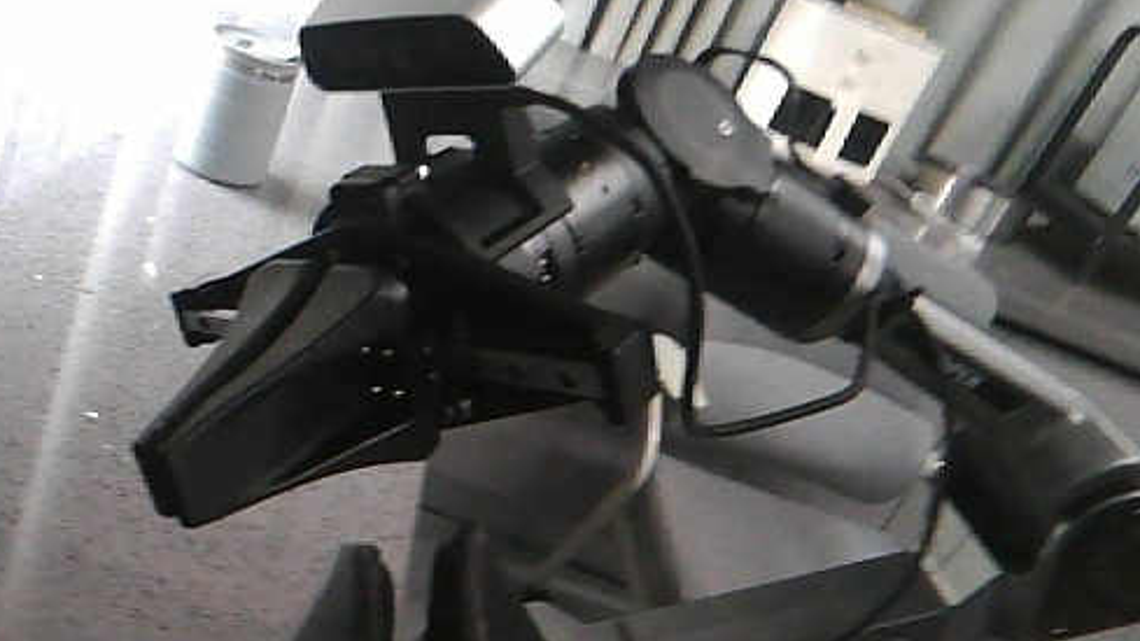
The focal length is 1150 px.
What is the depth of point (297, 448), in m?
0.33
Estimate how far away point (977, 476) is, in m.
0.52
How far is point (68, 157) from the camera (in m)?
0.98
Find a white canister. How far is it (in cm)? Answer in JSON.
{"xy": [236, 103], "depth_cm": 102.2}
